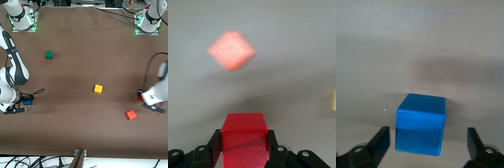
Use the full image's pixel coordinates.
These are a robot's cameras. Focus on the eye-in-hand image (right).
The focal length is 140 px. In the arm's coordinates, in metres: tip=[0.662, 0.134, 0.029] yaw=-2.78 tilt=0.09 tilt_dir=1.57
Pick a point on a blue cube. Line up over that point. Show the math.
Blue cube: pixel (419, 123)
Where the gripper would land: (430, 131)
Error right in the image ≈ -0.008 m
Error up in the image ≈ 0.021 m
Image right, in the arm's axes = (cos(yaw), sin(yaw)) = (cos(-2.78), sin(-2.78)) = (-0.935, -0.354)
Image up, in the arm's axes = (-sin(yaw), cos(yaw)) = (0.354, -0.935)
Move = error right × image right + error up × image up = -0.008 × (-0.935, -0.354) + 0.021 × (0.354, -0.935) = (0.015, -0.017) m
Target = tip + move = (0.662, 0.134) + (0.015, -0.017) = (0.677, 0.117) m
Length of the move = √(0.015² + (-0.017)²) = 0.023 m
Lined up before moving (within 0.02 m)? 0.023 ≥ 0.02, so no
